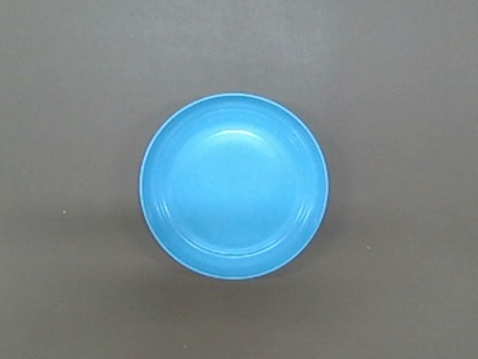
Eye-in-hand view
Compared to 25 cm, is the blue plate at pixel x=232, y=174 wider? Return JSON. Answer: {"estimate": false}
How far away does the blue plate at pixel x=232, y=174 sit from the point where this was shot, in cm? Return JSON. Answer: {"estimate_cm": 57.5}
